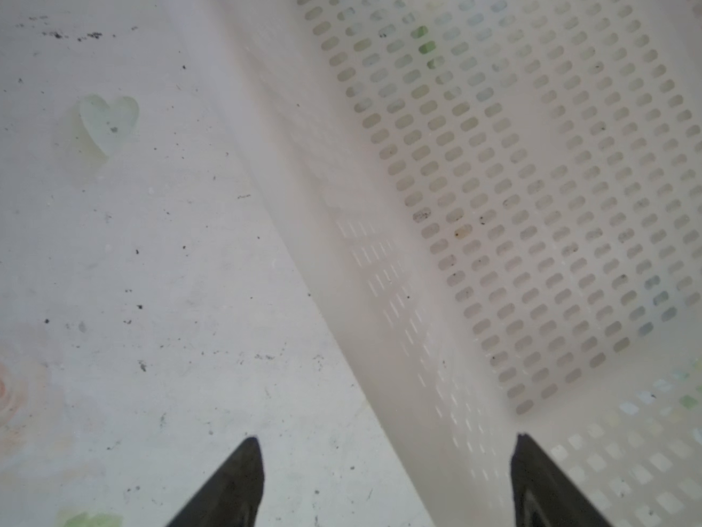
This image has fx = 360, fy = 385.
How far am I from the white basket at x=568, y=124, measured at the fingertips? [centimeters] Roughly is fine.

Estimated at 20 centimeters.

